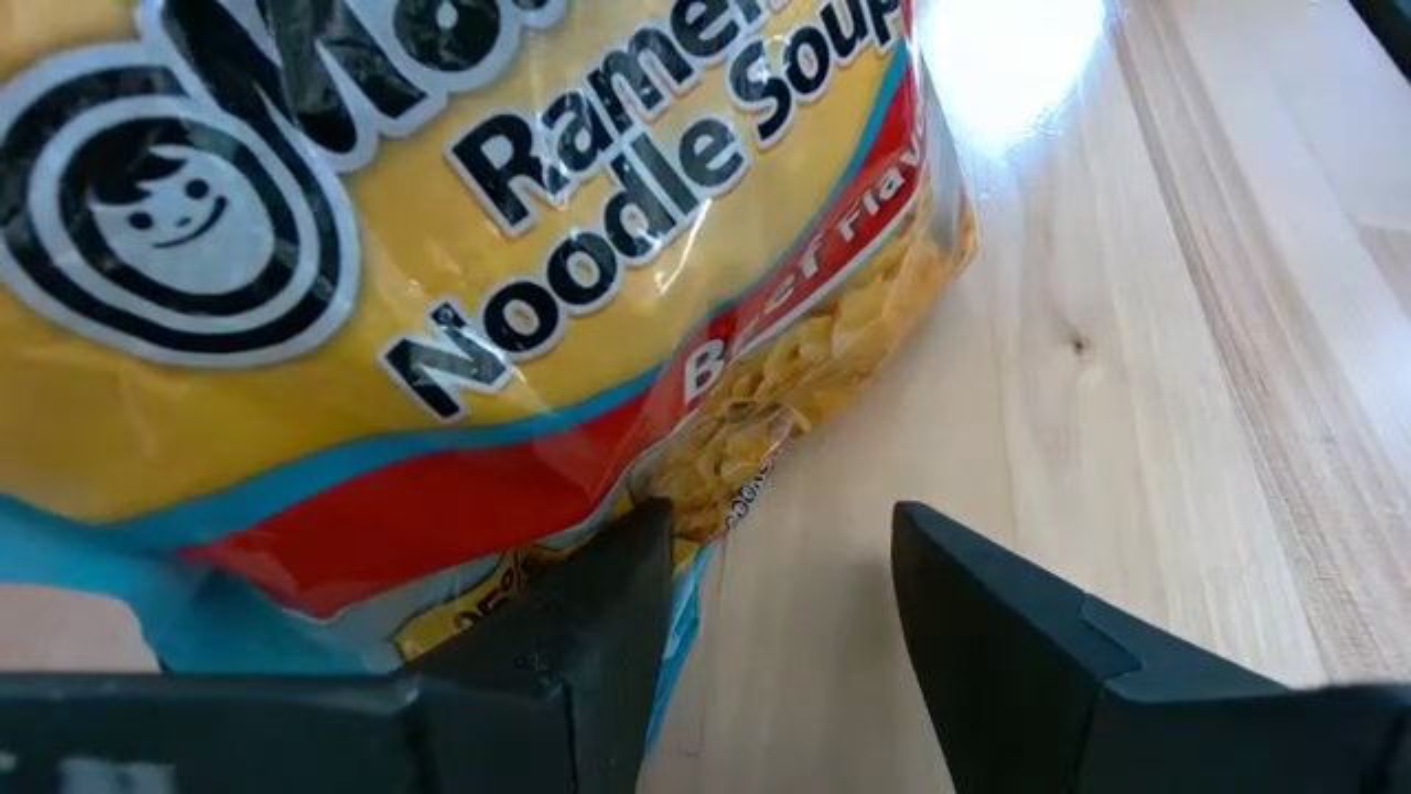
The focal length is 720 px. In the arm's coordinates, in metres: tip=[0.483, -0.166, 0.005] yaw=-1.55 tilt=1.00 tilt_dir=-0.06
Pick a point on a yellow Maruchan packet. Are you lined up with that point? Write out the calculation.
Yellow Maruchan packet: at (464, 261)
Going straight down, the gripper lands at: (773, 540)
Error right in the picture ≈ -0.040 m
Error up in the picture ≈ 0.001 m
Picture right, in the arm's axes = (cos(yaw), sin(yaw)) = (cos(-1.55), sin(-1.55)) = (0.021, -1.000)
Picture up, in the arm's axes = (-sin(yaw), cos(yaw)) = (1.000, 0.021)
Move = error right * picture right + error up * picture up = -0.040 * (0.021, -1.000) + 0.001 * (1.000, 0.021) = (0.000, 0.040) m
Target = tip + move = (0.483, -0.166) + (0.000, 0.040) = (0.483, -0.126) m
Length of the move = sqrt(0.000^2 + 0.040^2) = 0.040 m
Lined up (within 0.02 m)? 0.040 >= 0.02, so no
